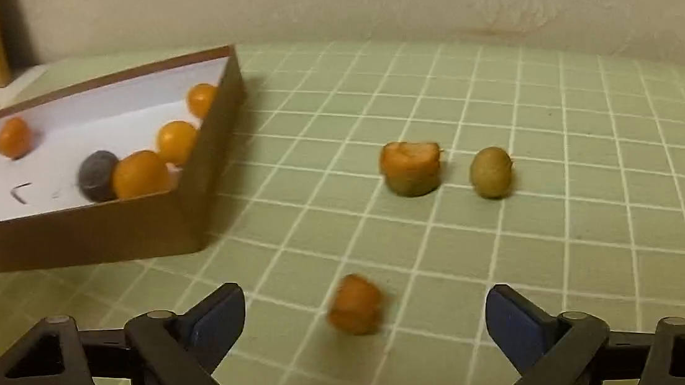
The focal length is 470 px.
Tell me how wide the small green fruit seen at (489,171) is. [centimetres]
2.6
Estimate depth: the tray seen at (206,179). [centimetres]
28.3
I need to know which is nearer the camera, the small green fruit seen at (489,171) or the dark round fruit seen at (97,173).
small green fruit
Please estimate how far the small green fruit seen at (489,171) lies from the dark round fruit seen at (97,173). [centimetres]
26.5
